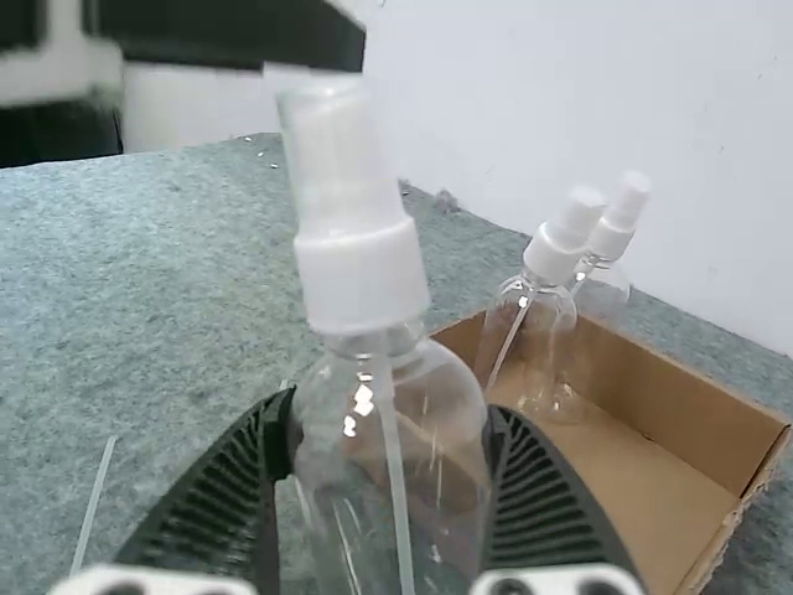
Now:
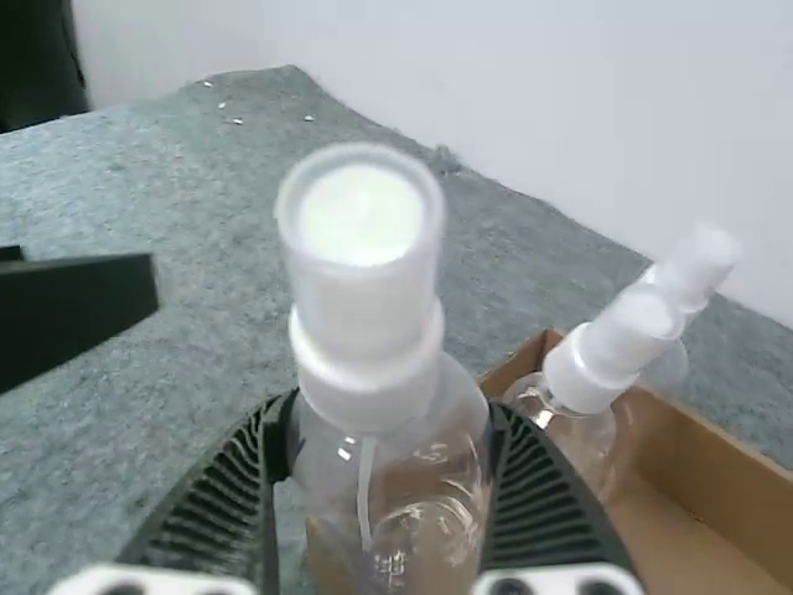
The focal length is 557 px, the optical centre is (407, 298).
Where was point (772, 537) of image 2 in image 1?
[702, 439]
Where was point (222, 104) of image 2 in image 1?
[260, 154]
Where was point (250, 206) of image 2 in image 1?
[284, 221]
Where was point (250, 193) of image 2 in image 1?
[285, 213]
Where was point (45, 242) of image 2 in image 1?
[118, 230]
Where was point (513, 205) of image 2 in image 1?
[502, 236]
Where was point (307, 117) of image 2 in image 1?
hidden
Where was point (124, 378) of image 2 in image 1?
[185, 321]
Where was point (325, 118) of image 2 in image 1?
hidden
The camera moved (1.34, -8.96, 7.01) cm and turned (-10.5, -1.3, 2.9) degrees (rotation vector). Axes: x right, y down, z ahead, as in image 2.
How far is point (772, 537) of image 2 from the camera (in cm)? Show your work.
In image 1: (702, 439)
Lens distortion: small
With the camera's turn undone = (702, 439) rotated by (10.5, 1.3, -2.9) degrees = (714, 320)
Shift in y = 320 - 537 = -217 px
Pixels from centre = 320 - 298 = 22 px
Depth = (focal length × move down - pixels from centre × move ahead) / shift = (557 × (-8.96) - 22 × 7.01) / (-217) = (-4990.72 - 154.22) / (-217) = -5144.94 / (-217) = 23.7 cm
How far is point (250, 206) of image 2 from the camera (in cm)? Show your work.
In image 1: (284, 221)
Lens distortion: small
With the camera's turn undone = (284, 221) rotated by (10.5, 1.3, -2.9) degrees = (286, 120)
Shift in y = 120 - 206 = -86 px
Pixels from centre = 120 - 298 = -178 px
Depth = (focal length × move down - pixels from centre × move ahead) / shift = (557 × (-8.96) - (-178) × 7.01) / (-86) = (-4990.72 - (-1247.78)) / (-86) = -3742.94 / (-86) = 43.5 cm
